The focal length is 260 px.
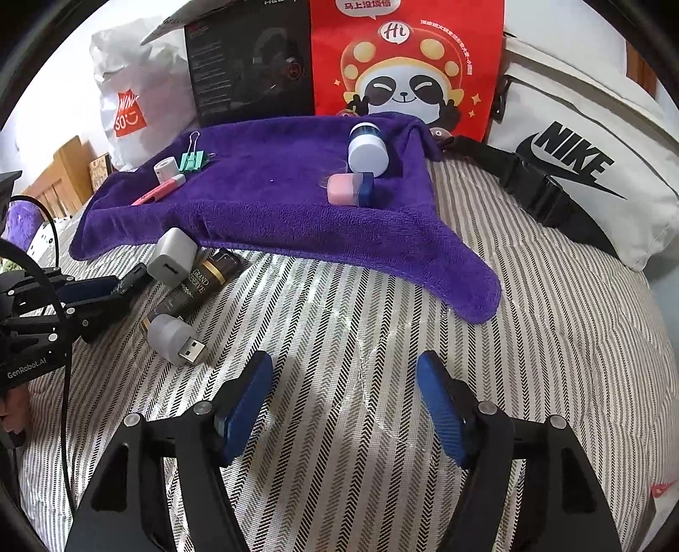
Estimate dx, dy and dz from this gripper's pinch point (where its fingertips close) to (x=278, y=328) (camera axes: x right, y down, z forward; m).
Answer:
(-0.036, -0.016, 0.005)

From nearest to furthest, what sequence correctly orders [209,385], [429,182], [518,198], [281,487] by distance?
[281,487], [209,385], [429,182], [518,198]

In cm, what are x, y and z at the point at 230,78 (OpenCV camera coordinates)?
(-16.8, -30.8, 26.1)

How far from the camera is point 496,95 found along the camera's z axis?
21.1cm

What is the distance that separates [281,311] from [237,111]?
1.156ft

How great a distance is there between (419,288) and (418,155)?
0.402ft

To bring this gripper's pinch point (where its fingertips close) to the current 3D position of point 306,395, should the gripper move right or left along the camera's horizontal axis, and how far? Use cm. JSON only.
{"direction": "left", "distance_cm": 1.9}

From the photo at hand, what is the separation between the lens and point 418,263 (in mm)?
138

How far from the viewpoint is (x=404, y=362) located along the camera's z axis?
12.0cm

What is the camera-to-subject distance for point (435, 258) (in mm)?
131

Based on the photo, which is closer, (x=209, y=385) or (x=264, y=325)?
(x=209, y=385)

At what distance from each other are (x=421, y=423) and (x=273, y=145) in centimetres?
32.3

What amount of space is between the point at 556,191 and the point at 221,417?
0.938 ft

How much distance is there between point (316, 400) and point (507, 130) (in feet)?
1.120

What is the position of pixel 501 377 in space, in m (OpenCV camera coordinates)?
(0.081, 0.046, 0.111)

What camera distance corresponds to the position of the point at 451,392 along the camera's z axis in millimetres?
81

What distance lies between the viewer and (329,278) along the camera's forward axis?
0.499ft

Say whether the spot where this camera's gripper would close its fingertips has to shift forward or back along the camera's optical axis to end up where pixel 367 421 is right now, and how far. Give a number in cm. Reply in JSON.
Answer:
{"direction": "back", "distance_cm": 2.7}

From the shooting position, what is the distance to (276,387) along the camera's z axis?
0.113m

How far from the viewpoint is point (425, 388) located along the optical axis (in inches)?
4.00

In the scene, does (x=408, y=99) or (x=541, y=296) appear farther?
(x=408, y=99)

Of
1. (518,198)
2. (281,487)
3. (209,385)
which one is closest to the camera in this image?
(281,487)

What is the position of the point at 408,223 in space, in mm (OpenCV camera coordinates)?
(33, -34, 129)

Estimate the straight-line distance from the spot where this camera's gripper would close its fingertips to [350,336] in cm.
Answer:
1.2

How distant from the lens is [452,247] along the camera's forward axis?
12.4 cm

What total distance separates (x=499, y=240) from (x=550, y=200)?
3.26 inches

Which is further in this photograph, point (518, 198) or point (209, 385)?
point (518, 198)
